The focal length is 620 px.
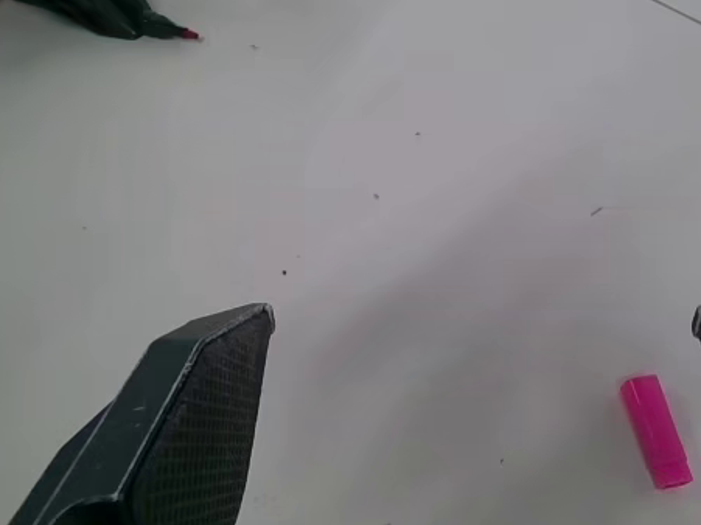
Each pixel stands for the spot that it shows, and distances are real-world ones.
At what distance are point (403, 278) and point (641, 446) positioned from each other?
3.59 inches

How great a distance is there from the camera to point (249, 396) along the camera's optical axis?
93 millimetres

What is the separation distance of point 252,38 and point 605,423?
9.01 inches

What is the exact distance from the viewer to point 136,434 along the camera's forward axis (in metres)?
0.06

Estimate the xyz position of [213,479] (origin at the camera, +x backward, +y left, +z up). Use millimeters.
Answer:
(-76, 17, -27)

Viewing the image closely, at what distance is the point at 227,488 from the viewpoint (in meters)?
0.08

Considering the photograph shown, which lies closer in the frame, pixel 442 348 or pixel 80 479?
pixel 80 479

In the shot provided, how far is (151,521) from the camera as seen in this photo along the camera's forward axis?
0.201 ft

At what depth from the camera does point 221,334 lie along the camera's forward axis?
3.23 inches

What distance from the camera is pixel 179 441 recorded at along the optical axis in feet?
0.22

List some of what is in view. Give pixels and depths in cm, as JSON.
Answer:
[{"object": "cap", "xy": [656, 432], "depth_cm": 15.8}]

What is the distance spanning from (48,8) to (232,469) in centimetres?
29.6

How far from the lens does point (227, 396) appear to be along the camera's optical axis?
0.08 meters

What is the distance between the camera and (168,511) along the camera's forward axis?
0.06 m

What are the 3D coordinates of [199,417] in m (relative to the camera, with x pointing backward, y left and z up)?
(-0.073, 0.018, -0.018)
